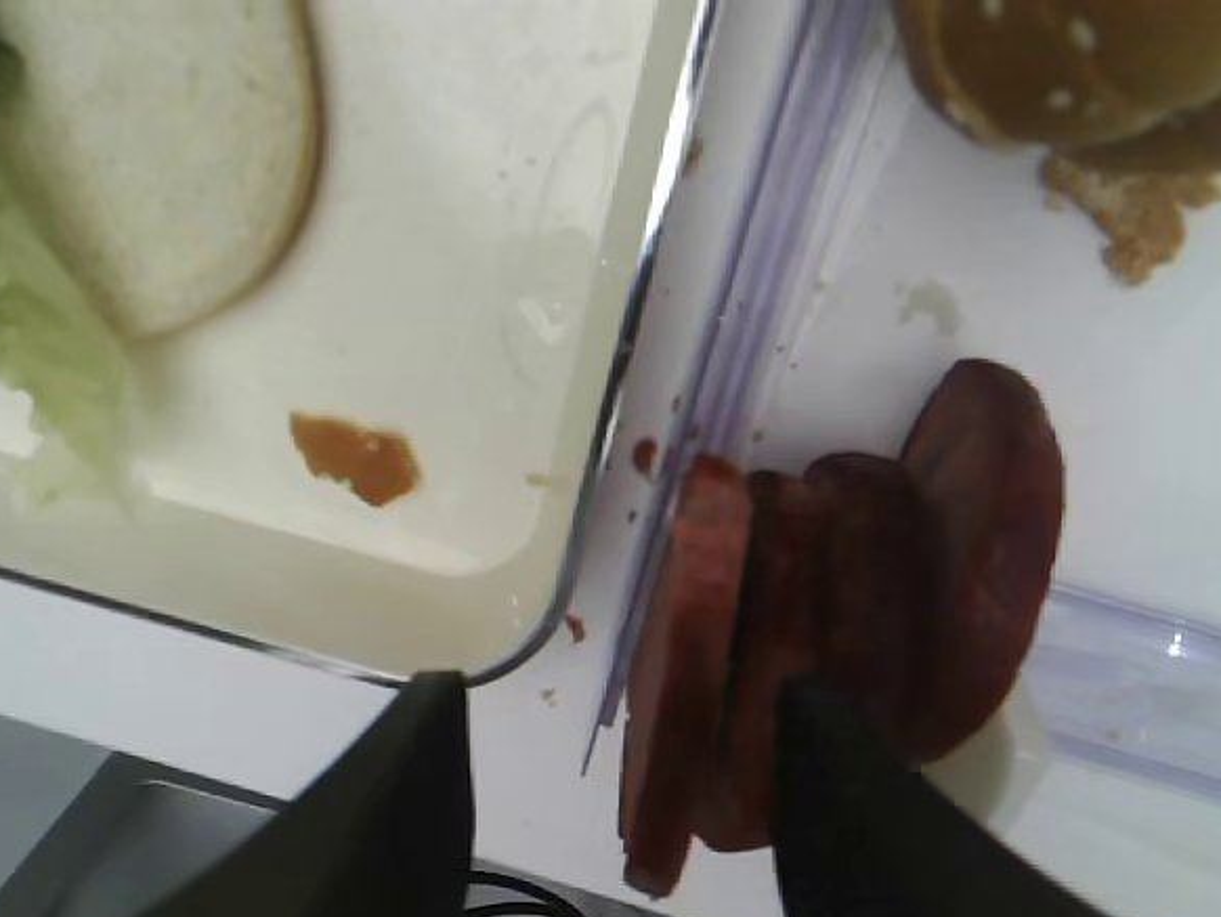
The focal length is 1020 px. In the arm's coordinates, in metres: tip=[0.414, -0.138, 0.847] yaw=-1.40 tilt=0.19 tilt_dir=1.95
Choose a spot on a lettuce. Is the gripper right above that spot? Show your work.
Lettuce: pixel (53, 347)
Where the gripper would land: (637, 703)
Offset right in the picture ≈ -0.098 m
Offset up in the picture ≈ 0.029 m
Picture right, in the arm's axes = (cos(yaw), sin(yaw)) = (cos(-1.40), sin(-1.40)) = (0.170, -0.985)
Picture up, in the arm's axes = (-sin(yaw), cos(yaw)) = (0.985, 0.170)
Move = offset right * picture right + offset up * picture up = -0.098 * (0.170, -0.985) + 0.029 * (0.985, 0.170) = (0.012, 0.101) m
Target = tip + move = (0.414, -0.138) + (0.012, 0.101) = (0.426, -0.037) m
Distance to move = sqrt(0.012^2 + 0.101^2) = 0.102 m
Lined up (within 0.02 m)? 0.102 >= 0.02, so no
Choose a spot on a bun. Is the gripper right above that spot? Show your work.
Bun: pixel (1138, 84)
Where the gripper would land: (637, 703)
Offset right in the picture ≈ 0.042 m
Offset up in the picture ≈ 0.073 m
Picture right, in the arm's axes = (cos(yaw), sin(yaw)) = (cos(-1.40), sin(-1.40)) = (0.170, -0.985)
Picture up, in the arm's axes = (-sin(yaw), cos(yaw)) = (0.985, 0.170)
Move = offset right * picture right + offset up * picture up = 0.042 * (0.170, -0.985) + 0.073 * (0.985, 0.170) = (0.079, -0.029) m
Target = tip + move = (0.414, -0.138) + (0.079, -0.029) = (0.493, -0.167) m
Distance to move = sqrt(0.079^2 + (-0.029)^2) = 0.084 m
Lined up (within 0.02 m)? 0.084 >= 0.02, so no
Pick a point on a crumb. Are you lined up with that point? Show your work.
Crumb: pixel (1133, 208)
Where the gripper would land: (637, 703)
Offset right in the picture ≈ 0.066 m
Offset up in the picture ≈ 0.052 m
Picture right, in the arm's axes = (cos(yaw), sin(yaw)) = (cos(-1.40), sin(-1.40)) = (0.170, -0.985)
Picture up, in the arm's axes = (-sin(yaw), cos(yaw)) = (0.985, 0.170)
Move = offset right * picture right + offset up * picture up = 0.066 * (0.170, -0.985) + 0.052 * (0.985, 0.170) = (0.062, -0.056) m
Target = tip + move = (0.414, -0.138) + (0.062, -0.056) = (0.476, -0.194) m
Distance to move = sqrt(0.062^2 + (-0.056)^2) = 0.084 m
Lined up (within 0.02 m)? 0.084 >= 0.02, so no
